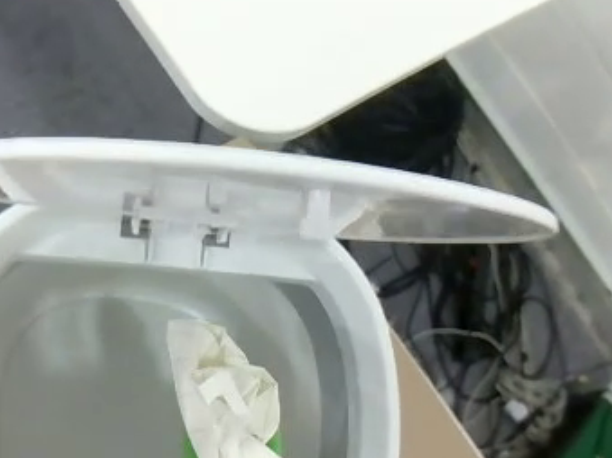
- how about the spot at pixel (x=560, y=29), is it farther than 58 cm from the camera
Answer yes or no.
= Yes.
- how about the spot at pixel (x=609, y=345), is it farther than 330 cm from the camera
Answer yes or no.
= No.
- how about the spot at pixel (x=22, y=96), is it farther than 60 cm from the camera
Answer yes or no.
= Yes.
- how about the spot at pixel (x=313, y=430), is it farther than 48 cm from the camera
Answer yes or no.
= No.
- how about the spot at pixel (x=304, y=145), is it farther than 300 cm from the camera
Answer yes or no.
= No.
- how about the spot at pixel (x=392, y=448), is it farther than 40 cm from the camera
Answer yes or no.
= No.
